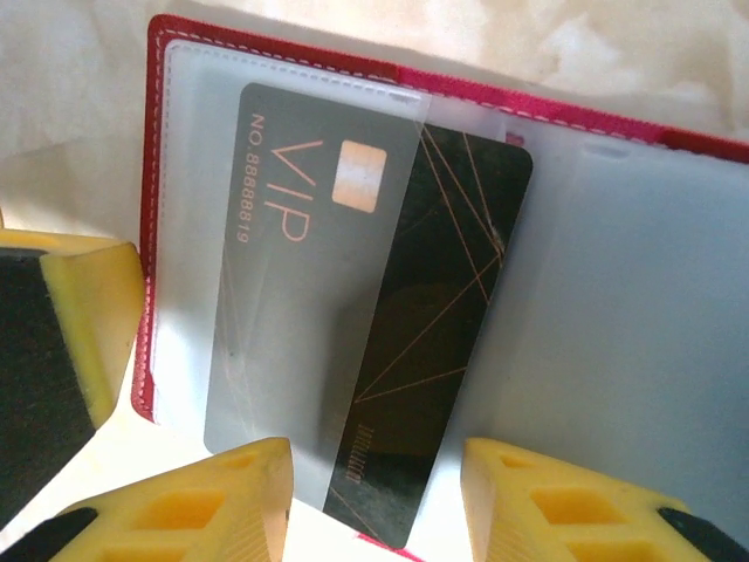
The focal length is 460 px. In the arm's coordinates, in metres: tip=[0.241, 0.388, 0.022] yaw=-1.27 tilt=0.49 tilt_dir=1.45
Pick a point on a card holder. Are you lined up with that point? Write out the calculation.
Card holder: pixel (614, 178)
Spot straight below the gripper: (385, 449)
Gap right in the image ≈ 0.037 m
Gap up in the image ≈ 0.055 m
Image right, in the arm's axes = (cos(yaw), sin(yaw)) = (cos(-1.27), sin(-1.27)) = (0.296, -0.955)
Image up, in the arm's axes = (-sin(yaw), cos(yaw)) = (0.955, 0.296)
Move = gap right · image right + gap up · image up = 0.037 · (0.296, -0.955) + 0.055 · (0.955, 0.296) = (0.063, -0.019) m
Target = tip + move = (0.241, 0.388) + (0.063, -0.019) = (0.304, 0.369) m
Distance to move = √(0.063² + (-0.019)²) = 0.066 m
Lined up (within 0.02 m)? 0.066 ≥ 0.02, so no
